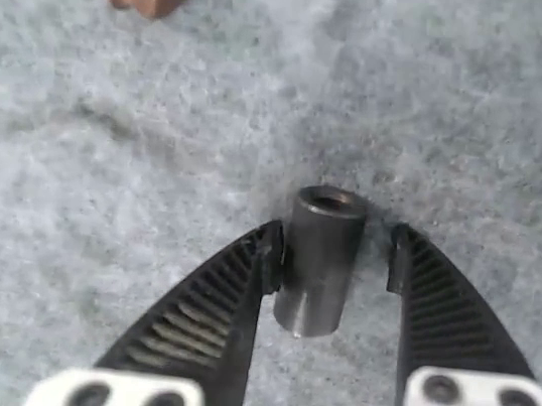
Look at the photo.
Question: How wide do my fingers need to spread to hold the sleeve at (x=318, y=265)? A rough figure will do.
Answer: 2 centimetres

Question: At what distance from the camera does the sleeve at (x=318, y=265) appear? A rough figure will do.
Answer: 11 centimetres

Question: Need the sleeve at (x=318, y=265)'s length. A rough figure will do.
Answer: 4 centimetres

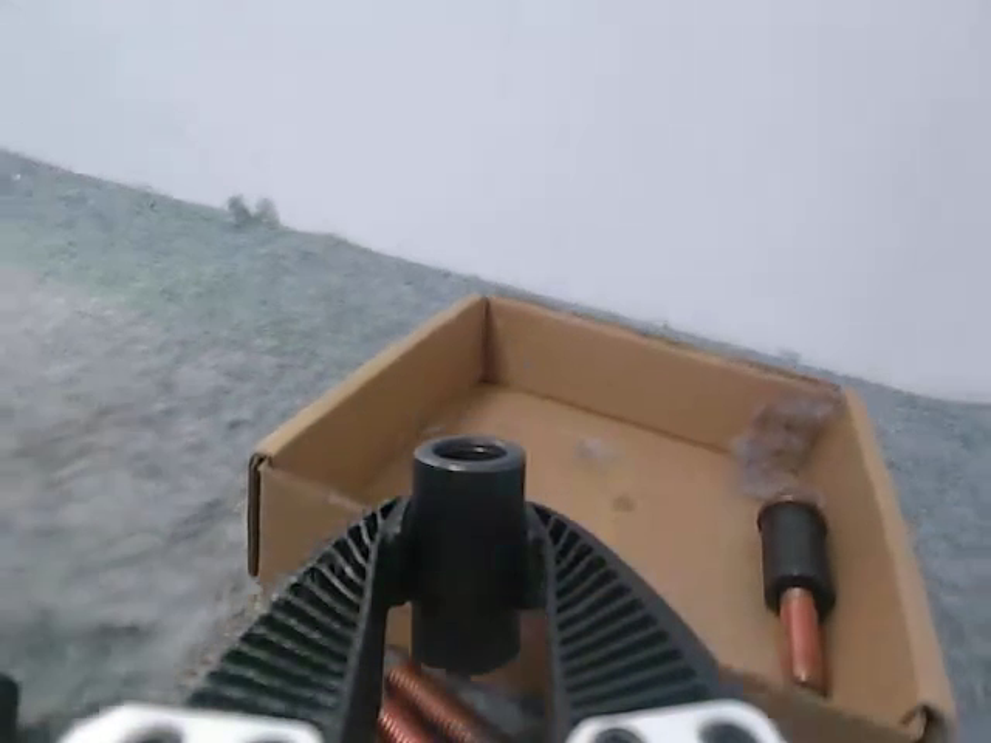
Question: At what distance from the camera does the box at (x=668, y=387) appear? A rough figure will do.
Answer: 31 centimetres

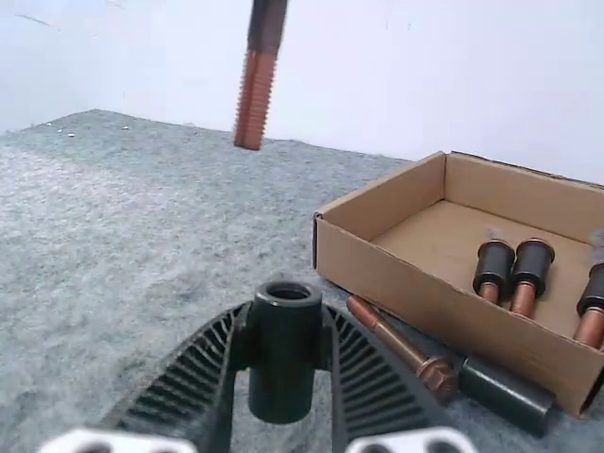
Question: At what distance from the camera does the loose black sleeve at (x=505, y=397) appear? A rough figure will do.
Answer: 17 centimetres

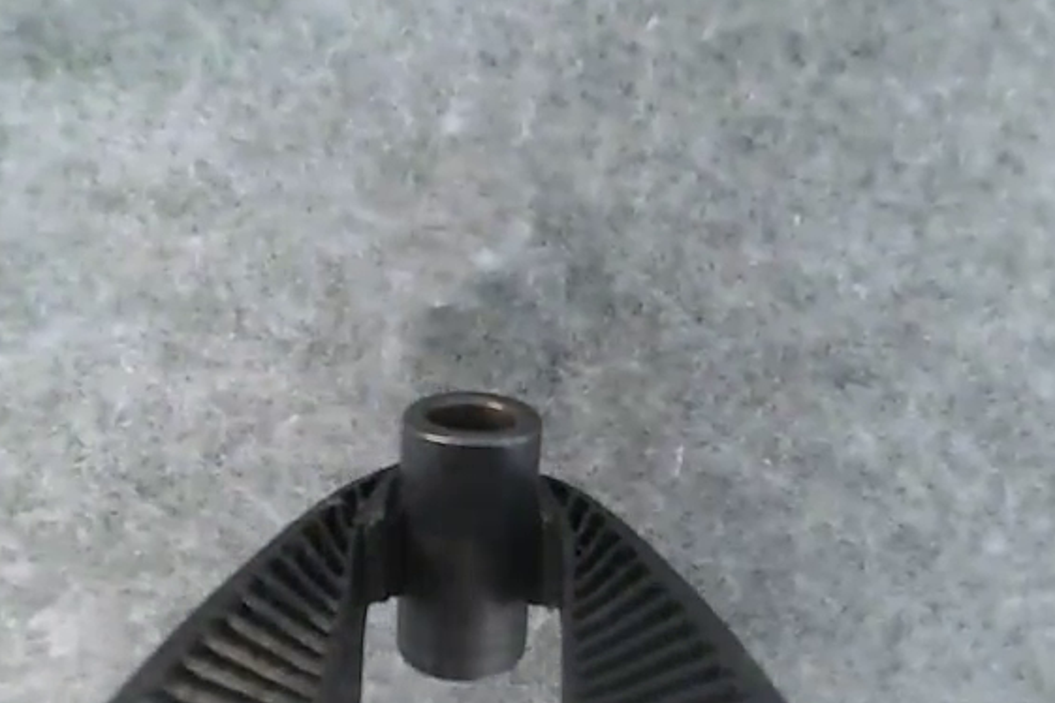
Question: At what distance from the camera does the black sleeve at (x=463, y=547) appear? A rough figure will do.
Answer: 11 centimetres

